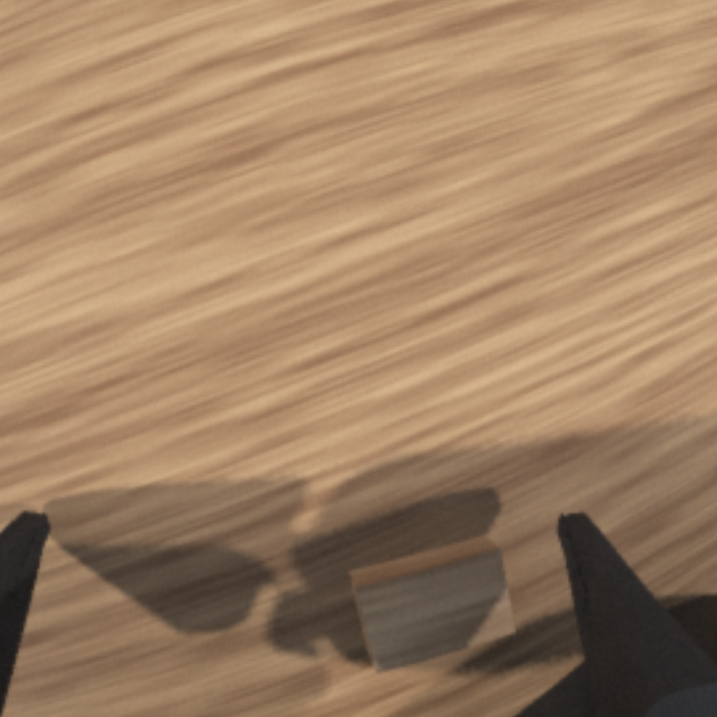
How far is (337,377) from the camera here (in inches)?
5.98

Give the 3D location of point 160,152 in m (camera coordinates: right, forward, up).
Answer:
(-0.041, 0.145, 0.041)

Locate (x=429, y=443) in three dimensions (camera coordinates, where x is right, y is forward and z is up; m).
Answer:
(0.015, 0.155, -0.018)

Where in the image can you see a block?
(432, 604)

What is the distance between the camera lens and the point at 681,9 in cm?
16.3

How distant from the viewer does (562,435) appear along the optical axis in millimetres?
160

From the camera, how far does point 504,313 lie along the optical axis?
0.515 feet

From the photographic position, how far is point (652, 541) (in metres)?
0.164

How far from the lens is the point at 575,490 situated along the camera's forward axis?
0.161m

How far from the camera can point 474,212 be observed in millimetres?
155

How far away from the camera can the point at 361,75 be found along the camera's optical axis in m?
0.151
